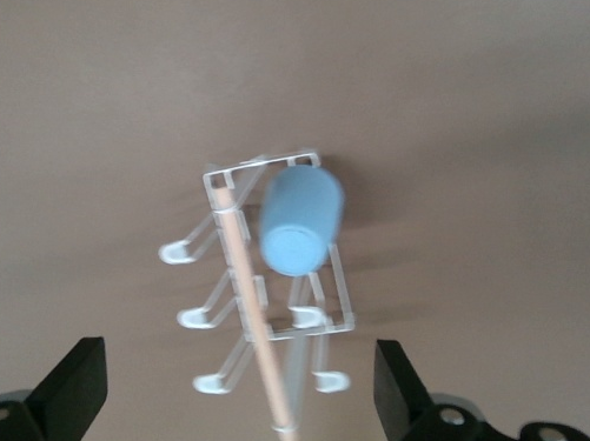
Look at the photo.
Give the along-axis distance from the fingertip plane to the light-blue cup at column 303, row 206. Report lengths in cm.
24.0
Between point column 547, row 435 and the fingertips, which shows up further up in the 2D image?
the fingertips
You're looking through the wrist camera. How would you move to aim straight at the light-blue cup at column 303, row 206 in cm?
right by 4.0; up by 3.1
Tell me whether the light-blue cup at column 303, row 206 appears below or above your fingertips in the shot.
above
